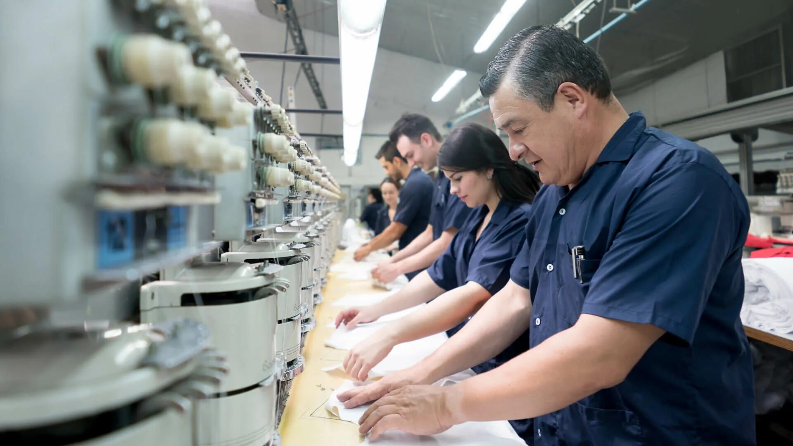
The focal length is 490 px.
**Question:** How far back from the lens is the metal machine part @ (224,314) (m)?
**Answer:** about 1.008 m

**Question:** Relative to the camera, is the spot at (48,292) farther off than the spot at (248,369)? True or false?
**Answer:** false

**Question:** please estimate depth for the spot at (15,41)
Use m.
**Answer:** about 0.648 m

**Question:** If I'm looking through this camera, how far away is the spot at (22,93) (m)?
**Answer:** about 0.646 m

